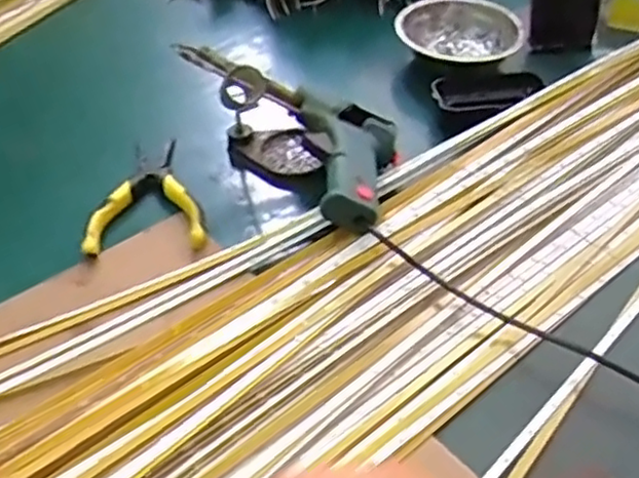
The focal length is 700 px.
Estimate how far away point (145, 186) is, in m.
0.552
